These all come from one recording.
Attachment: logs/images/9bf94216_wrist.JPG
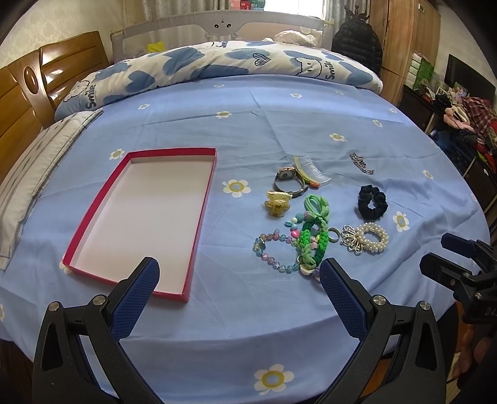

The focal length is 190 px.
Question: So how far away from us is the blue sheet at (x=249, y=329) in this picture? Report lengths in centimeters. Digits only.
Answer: 17.9

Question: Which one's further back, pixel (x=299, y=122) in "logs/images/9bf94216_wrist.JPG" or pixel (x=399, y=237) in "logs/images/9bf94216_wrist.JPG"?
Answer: pixel (x=299, y=122) in "logs/images/9bf94216_wrist.JPG"

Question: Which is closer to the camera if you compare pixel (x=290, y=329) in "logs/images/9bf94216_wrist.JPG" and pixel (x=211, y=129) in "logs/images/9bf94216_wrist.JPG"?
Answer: pixel (x=290, y=329) in "logs/images/9bf94216_wrist.JPG"

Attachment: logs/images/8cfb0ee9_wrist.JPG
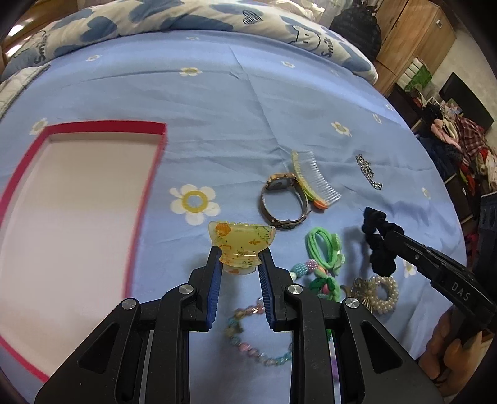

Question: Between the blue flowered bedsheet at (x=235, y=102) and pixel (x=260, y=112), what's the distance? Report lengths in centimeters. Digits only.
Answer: 4.4

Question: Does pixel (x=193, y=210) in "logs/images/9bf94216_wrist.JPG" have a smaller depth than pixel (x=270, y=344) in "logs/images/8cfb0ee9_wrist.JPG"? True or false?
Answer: False.

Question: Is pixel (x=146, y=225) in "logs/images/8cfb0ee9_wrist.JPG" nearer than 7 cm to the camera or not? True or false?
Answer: False.

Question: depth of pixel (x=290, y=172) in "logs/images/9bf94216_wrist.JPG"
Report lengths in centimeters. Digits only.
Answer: 34.4

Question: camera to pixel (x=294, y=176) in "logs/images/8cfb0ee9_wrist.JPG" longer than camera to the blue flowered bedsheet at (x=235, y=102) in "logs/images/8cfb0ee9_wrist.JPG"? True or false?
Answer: False.

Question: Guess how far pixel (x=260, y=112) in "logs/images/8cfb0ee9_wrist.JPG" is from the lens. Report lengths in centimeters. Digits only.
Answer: 28.4

